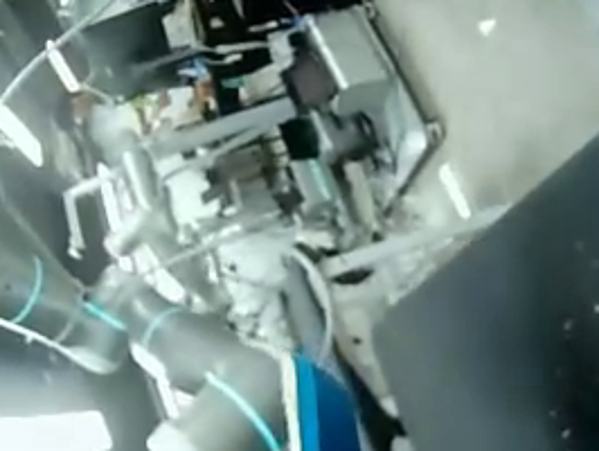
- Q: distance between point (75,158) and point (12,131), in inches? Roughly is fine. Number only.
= 44
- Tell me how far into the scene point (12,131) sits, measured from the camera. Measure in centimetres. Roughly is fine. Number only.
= 373
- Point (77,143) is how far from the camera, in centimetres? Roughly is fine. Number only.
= 489
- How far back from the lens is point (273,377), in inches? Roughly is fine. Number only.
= 17
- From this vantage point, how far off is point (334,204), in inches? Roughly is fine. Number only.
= 133
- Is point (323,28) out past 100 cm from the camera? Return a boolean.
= True
